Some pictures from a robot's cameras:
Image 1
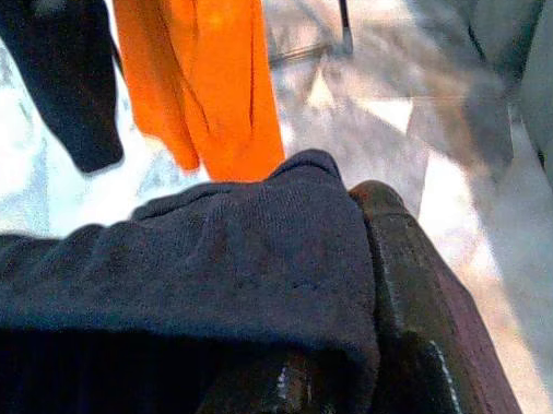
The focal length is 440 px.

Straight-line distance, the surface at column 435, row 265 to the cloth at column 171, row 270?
41 millimeters

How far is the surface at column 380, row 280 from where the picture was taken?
65 millimeters

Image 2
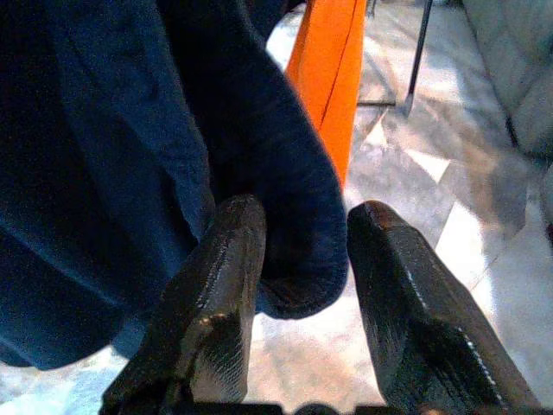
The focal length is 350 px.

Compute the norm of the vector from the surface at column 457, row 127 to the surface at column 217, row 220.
1167 millimeters

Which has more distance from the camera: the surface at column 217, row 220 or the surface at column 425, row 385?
the surface at column 217, row 220

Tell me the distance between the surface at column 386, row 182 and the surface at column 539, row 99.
446 millimeters

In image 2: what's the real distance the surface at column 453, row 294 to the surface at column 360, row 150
987 millimeters

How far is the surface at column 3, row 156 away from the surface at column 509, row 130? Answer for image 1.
1151 millimeters

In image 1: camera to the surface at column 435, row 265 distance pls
66 millimeters

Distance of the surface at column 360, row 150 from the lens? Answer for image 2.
1009 millimeters

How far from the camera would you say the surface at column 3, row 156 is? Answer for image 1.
1067 millimeters

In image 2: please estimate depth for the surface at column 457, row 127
1072 millimeters

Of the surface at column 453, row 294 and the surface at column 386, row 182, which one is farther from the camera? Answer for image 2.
the surface at column 386, row 182

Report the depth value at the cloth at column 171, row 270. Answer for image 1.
70 millimeters

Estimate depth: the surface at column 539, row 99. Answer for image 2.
912 millimeters

